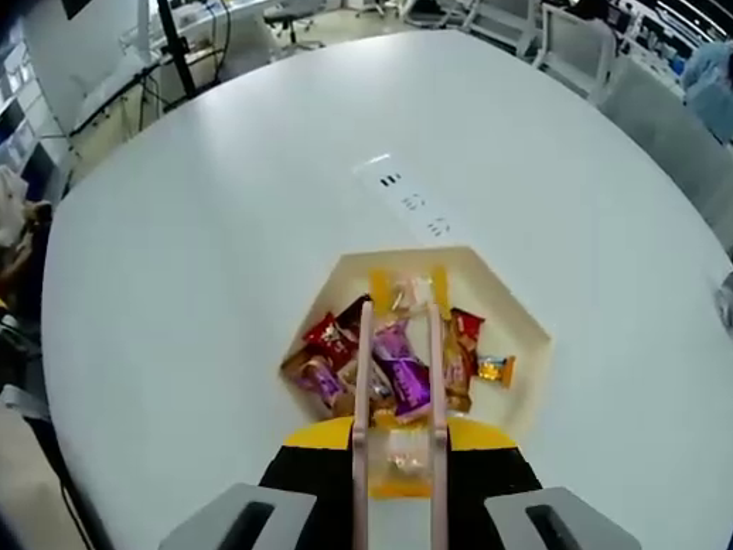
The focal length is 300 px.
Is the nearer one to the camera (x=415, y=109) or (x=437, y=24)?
(x=415, y=109)

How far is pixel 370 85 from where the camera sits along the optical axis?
451mm

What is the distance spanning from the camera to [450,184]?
0.33 m

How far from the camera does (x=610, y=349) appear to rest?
23.1 cm

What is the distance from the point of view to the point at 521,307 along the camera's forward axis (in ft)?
0.74

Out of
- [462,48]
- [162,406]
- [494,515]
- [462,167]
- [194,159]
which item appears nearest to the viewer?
[494,515]

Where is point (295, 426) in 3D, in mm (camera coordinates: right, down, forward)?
(-62, 124, 220)

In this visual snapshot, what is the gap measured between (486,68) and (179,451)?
81.7 cm

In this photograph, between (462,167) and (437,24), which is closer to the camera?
(462,167)

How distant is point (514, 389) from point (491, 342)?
4.6cm

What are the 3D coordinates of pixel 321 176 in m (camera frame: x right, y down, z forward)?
(-0.055, -0.118, 0.343)

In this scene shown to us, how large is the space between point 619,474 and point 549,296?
8.55 inches

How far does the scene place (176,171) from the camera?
0.37 m

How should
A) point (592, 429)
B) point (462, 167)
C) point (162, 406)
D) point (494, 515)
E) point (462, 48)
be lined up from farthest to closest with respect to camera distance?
point (462, 48), point (462, 167), point (162, 406), point (592, 429), point (494, 515)

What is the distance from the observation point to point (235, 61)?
1752mm

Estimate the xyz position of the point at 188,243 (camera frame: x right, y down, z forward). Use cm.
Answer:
(-21.0, -3.7, 30.7)

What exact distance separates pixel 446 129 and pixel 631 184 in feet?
1.14

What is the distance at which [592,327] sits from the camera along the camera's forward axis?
0.803 feet

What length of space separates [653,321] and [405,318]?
1.052 feet

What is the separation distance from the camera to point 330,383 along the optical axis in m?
0.20

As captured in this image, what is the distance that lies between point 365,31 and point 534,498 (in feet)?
11.88

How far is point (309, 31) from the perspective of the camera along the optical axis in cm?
254.5

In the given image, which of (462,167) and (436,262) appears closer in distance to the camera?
(436,262)
